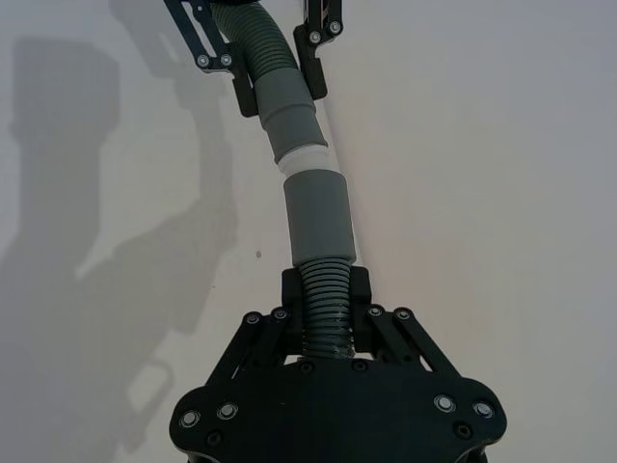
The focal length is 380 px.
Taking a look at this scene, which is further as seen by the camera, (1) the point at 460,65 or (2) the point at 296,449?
(1) the point at 460,65

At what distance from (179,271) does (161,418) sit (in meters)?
0.098

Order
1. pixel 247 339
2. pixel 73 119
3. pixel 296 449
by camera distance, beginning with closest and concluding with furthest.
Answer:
1. pixel 296 449
2. pixel 247 339
3. pixel 73 119

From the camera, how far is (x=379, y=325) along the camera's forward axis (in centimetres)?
14.2

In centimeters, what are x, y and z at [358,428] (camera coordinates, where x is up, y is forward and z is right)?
(-5.1, 9.6, 1.2)

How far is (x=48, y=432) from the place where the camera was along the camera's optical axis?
0.208m

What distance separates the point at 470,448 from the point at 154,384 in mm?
215

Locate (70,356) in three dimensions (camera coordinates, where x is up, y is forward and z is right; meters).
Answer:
(-0.073, 0.218, -0.139)

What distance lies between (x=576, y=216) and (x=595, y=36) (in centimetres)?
16.3

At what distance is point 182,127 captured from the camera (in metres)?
0.280

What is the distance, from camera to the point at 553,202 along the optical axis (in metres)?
0.358

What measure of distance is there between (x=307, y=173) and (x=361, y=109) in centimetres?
28.2

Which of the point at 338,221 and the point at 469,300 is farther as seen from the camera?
the point at 469,300

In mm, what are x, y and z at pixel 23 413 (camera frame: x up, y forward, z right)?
(-97, 201, -153)

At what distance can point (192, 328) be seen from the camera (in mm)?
270

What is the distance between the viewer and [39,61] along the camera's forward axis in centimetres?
22.0

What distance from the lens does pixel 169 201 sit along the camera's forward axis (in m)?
0.268

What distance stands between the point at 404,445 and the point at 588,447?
1.347ft

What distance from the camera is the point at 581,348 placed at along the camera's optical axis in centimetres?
36.5

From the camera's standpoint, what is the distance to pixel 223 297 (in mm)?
289

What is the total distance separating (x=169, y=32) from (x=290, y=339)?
25.2 centimetres

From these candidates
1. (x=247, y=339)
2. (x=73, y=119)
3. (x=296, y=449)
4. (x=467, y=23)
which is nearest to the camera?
(x=296, y=449)

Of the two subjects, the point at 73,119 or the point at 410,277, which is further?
the point at 410,277
